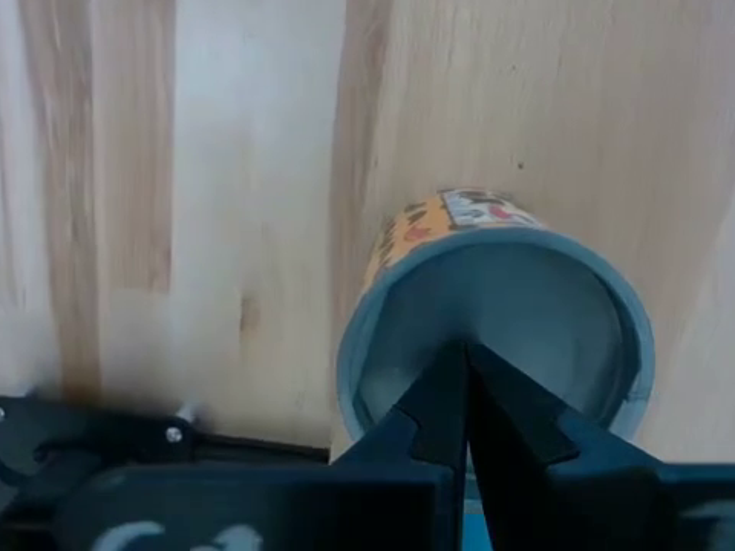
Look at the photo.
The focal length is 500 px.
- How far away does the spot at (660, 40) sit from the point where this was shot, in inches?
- ~4.9 in
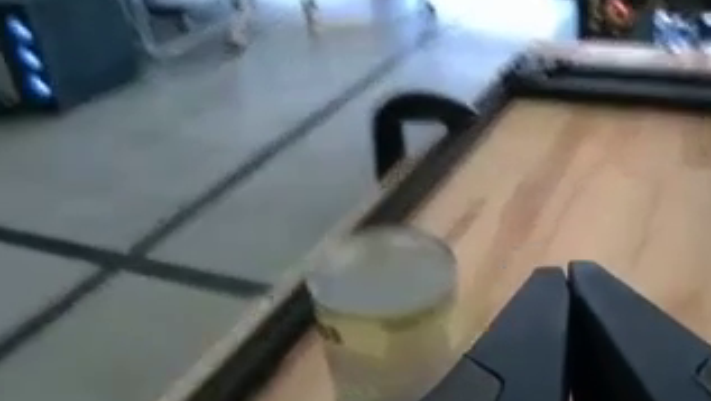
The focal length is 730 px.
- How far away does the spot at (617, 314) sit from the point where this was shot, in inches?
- ~3.2 in
